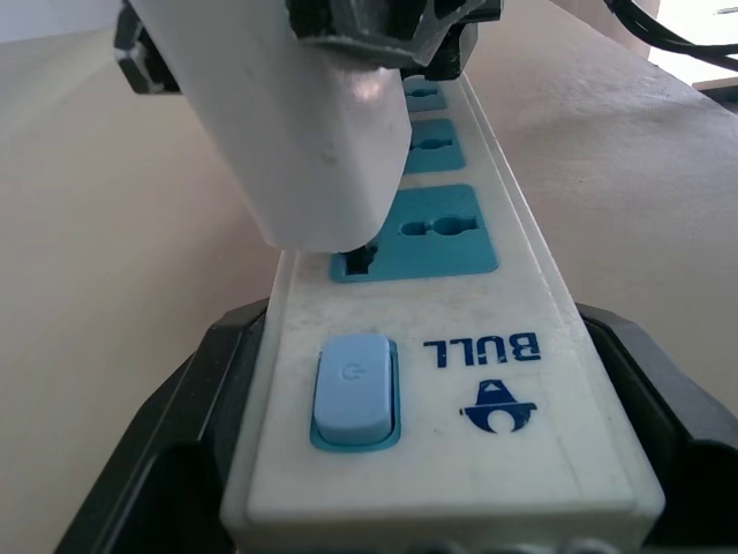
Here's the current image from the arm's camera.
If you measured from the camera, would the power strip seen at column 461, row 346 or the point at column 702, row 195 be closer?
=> power strip seen at column 461, row 346
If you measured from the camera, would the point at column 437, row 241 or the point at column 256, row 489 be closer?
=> point at column 256, row 489
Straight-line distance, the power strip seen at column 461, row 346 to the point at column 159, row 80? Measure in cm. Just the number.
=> 6.0
